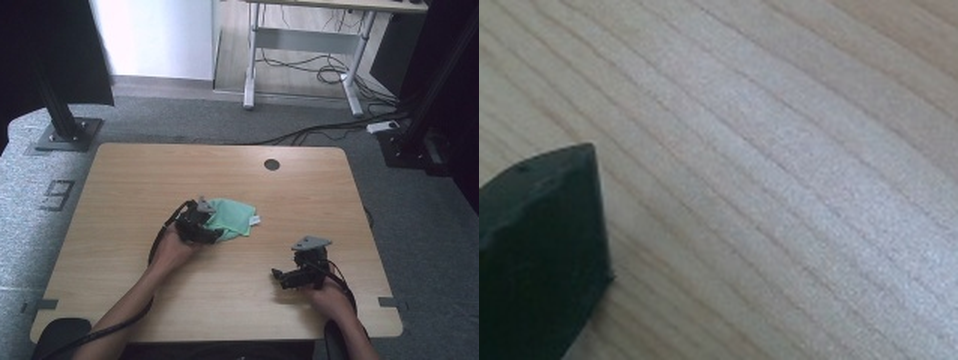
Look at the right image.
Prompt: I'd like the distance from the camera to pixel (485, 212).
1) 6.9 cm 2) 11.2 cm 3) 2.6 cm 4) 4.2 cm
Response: 1

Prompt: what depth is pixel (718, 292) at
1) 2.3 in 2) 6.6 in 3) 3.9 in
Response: 3

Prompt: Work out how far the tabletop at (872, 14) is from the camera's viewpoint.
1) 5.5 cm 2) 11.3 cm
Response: 2

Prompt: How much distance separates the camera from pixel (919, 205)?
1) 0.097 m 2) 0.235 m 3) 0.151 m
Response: 1

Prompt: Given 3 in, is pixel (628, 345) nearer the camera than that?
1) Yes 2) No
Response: 2

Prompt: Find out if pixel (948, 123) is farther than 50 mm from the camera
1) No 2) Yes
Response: 2

